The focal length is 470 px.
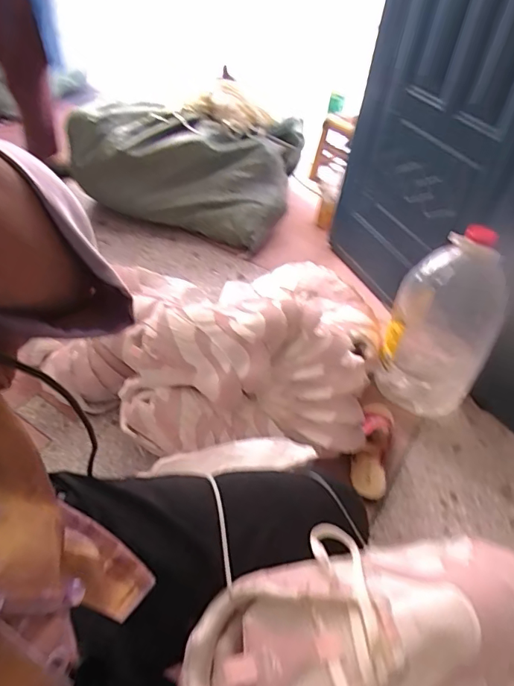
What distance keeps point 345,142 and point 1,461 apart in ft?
5.23

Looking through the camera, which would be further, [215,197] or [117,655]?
[215,197]

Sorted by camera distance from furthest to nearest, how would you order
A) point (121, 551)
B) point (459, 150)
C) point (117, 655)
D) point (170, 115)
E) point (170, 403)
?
1. point (170, 115)
2. point (459, 150)
3. point (170, 403)
4. point (121, 551)
5. point (117, 655)

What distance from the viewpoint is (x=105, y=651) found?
29.7cm

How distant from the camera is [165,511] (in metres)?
0.40

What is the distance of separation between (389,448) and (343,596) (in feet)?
2.13

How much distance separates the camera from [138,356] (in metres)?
0.82

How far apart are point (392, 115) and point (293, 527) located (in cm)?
102.5

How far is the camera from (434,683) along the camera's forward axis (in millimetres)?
328

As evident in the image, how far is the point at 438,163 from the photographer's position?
1005 mm

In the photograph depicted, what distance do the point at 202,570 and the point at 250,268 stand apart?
1088 millimetres

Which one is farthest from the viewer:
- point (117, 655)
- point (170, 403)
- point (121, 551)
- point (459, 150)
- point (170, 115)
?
point (170, 115)

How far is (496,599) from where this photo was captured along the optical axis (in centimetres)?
35.9

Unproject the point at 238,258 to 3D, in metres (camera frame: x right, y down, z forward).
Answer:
(-0.056, -0.251, 1.398)

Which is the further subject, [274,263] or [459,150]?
[274,263]

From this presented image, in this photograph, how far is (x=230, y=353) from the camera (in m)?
0.80

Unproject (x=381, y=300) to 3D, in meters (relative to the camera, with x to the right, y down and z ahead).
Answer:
(0.348, -0.120, 1.321)

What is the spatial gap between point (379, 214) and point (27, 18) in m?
1.01

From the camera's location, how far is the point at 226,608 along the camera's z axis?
36.6cm

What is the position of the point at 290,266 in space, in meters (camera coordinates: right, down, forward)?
(0.094, -0.212, 1.303)

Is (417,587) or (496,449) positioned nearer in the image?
(417,587)

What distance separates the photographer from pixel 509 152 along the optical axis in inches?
35.59

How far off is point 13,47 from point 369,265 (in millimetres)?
1082
